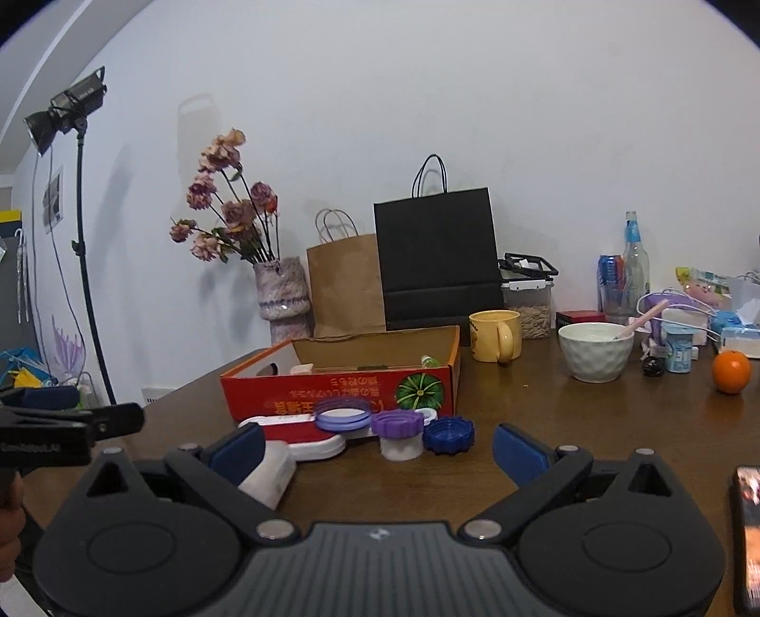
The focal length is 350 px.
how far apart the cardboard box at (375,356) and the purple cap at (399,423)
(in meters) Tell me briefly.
0.323 m
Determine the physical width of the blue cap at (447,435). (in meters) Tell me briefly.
Roughly 0.051 m.
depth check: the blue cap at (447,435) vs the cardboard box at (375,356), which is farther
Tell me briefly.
Probably the cardboard box.
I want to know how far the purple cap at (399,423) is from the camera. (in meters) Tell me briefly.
I'd estimate 0.327 m.
